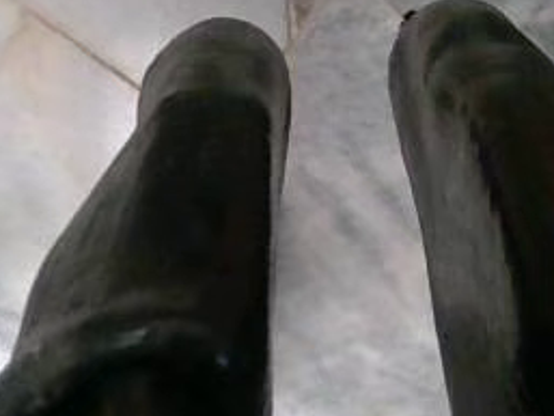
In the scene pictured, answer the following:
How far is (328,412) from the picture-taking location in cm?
67.5

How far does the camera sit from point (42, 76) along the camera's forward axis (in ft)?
2.08

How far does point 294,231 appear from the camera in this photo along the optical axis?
656 millimetres

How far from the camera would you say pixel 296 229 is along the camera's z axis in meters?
0.66

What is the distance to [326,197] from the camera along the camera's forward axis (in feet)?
2.14

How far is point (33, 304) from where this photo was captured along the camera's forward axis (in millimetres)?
90

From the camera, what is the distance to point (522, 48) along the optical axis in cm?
8.7

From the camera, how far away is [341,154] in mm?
649

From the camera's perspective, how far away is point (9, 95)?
63.5cm

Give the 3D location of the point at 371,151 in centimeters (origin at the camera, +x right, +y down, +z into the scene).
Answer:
(7.0, -4.2, 64.9)
